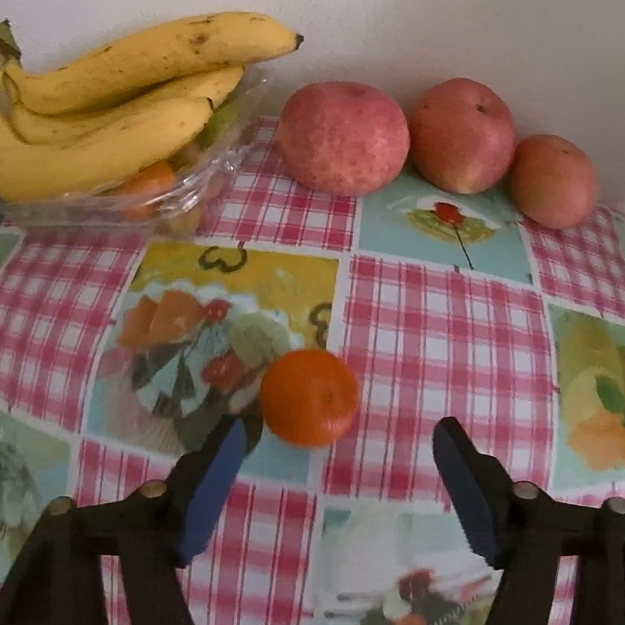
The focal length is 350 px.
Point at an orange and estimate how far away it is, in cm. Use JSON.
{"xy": [310, 397], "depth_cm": 12.4}
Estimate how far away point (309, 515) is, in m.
0.138
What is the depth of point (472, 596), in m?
0.126
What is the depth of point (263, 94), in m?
0.176
